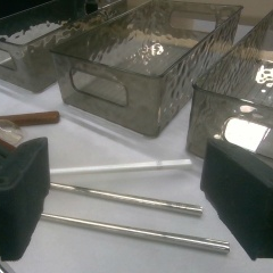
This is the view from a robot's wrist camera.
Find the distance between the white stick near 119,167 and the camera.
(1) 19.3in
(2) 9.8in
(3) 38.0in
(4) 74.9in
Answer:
2
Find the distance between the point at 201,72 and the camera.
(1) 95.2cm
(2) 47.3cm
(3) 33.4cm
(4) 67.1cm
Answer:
3
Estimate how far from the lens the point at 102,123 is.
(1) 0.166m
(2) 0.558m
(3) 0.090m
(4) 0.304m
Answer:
4
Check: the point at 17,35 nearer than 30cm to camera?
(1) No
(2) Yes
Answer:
1
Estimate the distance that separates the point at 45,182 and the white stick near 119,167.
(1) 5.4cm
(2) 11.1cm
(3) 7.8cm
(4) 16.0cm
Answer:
4
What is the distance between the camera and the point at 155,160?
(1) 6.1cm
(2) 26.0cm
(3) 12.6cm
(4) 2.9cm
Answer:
2
